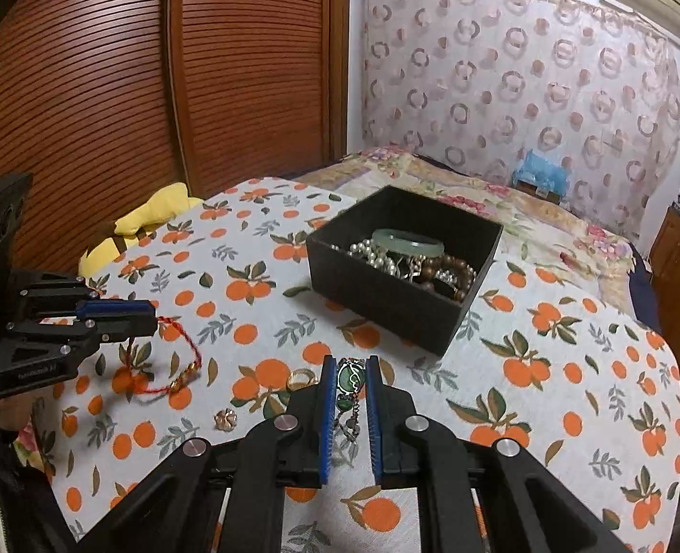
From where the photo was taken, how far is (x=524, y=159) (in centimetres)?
158.2

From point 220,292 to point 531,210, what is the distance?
1231 millimetres

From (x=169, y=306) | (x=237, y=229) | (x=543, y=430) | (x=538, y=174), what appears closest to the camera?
(x=543, y=430)

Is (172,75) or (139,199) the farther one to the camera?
(139,199)

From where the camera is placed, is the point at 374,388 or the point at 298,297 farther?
the point at 298,297

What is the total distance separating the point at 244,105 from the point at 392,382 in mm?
1024

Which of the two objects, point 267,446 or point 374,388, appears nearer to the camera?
point 267,446

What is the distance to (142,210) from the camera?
1.809 feet

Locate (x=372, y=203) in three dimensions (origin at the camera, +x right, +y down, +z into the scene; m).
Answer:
(0.032, -0.073, 0.286)

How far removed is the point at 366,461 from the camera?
0.151 m

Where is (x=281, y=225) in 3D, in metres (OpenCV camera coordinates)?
(-0.071, -0.062, 0.352)

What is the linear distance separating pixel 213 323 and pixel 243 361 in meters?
0.051

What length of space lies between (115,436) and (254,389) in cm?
12.5

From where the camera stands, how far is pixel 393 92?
1.845 meters

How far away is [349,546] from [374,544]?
0.014 metres

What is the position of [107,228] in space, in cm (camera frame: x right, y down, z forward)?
(-52.1, -11.6, 50.2)

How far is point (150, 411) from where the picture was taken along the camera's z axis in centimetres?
17.1

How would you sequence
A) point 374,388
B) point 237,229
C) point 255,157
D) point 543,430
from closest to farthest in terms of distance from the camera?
point 374,388, point 543,430, point 237,229, point 255,157

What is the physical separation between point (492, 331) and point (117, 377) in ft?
1.063

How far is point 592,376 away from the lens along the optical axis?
0.172 meters

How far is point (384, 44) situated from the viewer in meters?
1.644

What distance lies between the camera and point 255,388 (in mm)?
191

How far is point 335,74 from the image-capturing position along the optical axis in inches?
44.84
